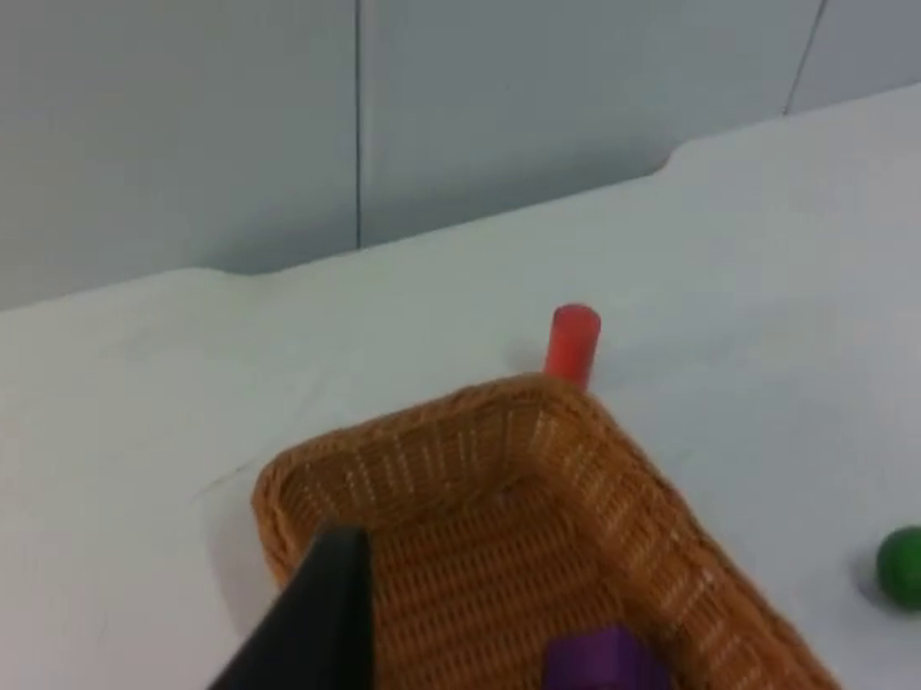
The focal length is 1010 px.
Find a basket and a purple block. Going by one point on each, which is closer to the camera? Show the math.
Basket: at (525, 524), depth ≈ 57.9 cm
Purple block: at (609, 657), depth ≈ 48.9 cm
Comparison: 48.9 < 57.9
Answer: purple block
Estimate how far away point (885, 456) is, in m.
0.630
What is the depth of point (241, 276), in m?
0.751
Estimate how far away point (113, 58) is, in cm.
63.6
